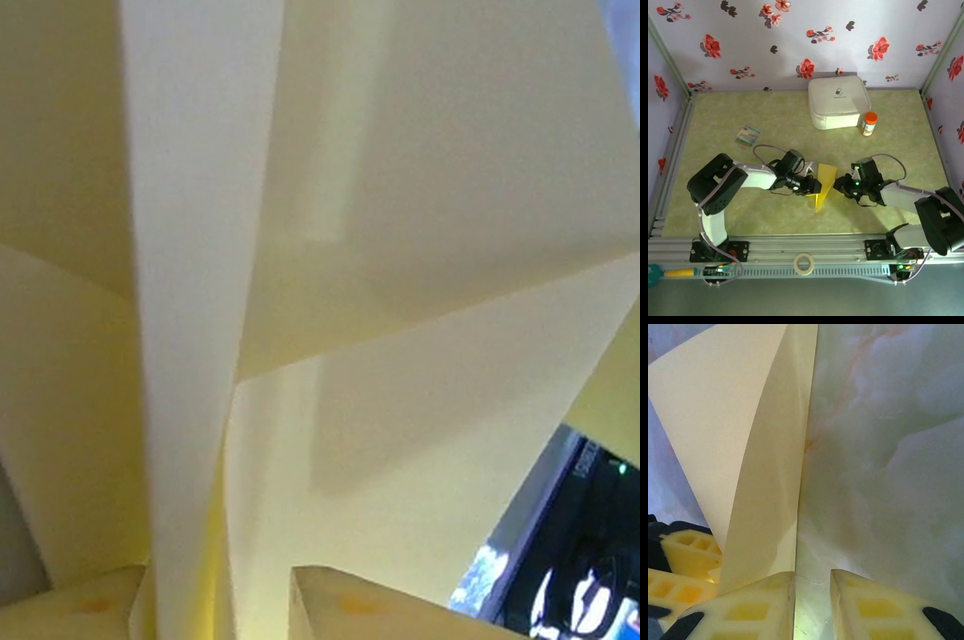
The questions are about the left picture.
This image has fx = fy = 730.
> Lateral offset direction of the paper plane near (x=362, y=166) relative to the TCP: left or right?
right
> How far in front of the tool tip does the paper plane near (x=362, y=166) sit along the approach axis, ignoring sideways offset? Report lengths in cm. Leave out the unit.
2.0
